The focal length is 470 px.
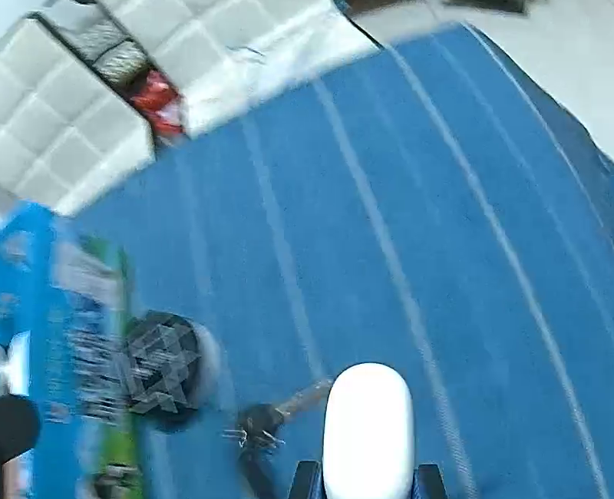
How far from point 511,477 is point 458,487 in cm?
2.9

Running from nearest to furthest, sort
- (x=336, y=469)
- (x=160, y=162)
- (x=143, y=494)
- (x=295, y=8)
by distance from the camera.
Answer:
(x=336, y=469) < (x=143, y=494) < (x=160, y=162) < (x=295, y=8)

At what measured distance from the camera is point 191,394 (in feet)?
0.959

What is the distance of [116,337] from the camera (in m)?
0.340

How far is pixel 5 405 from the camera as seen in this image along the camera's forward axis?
119 mm

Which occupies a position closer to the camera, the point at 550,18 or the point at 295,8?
the point at 295,8

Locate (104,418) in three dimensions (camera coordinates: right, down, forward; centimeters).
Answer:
(-14.1, 10.7, 28.7)

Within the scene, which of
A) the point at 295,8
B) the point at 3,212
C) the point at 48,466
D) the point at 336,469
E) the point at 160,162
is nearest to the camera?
the point at 336,469

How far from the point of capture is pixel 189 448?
295 mm

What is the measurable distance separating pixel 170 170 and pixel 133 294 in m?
0.120

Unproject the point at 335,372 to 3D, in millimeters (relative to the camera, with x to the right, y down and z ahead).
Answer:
(16, 72, 272)

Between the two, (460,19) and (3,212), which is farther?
(460,19)

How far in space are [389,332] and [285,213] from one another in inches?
4.74

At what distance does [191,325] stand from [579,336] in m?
0.242

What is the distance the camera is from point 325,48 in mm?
885

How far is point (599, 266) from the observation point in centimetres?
22.9

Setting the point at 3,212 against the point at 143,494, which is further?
the point at 3,212

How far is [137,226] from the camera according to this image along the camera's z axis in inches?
16.20

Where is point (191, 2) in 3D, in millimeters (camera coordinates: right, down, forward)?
(-255, -540, 900)

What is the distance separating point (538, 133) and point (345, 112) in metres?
0.145

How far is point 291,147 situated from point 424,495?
306 mm

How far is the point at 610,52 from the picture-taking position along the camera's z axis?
109.9 cm

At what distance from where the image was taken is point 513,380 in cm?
22.5
